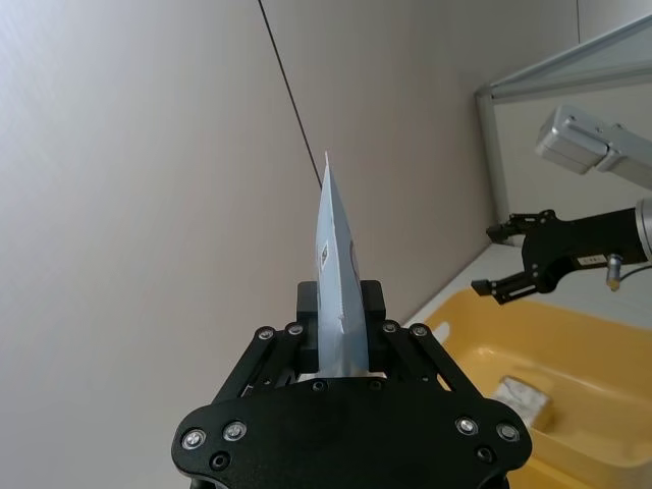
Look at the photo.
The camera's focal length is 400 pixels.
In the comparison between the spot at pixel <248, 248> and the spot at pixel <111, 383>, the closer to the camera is the spot at pixel <111, 383>.
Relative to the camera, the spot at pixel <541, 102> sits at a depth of 72.0 cm.
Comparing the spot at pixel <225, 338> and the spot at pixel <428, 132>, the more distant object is the spot at pixel <428, 132>.
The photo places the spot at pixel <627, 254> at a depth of 32.4 cm.
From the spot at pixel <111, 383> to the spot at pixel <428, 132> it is 64.1 cm.
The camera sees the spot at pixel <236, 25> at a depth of 49.5 cm.
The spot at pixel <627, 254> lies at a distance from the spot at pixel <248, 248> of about 42.4 cm.
